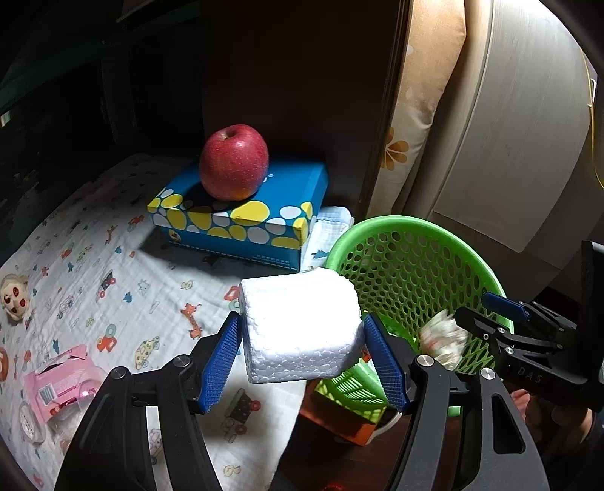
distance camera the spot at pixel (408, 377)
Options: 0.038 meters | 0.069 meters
0.069 meters

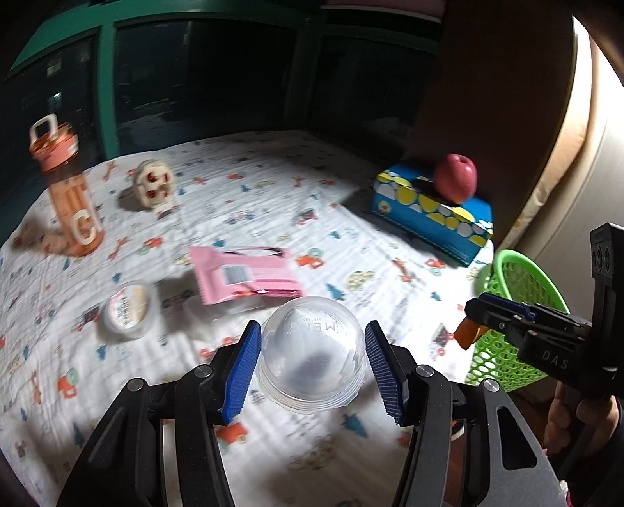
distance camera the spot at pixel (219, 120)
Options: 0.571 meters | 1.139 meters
0.571 meters

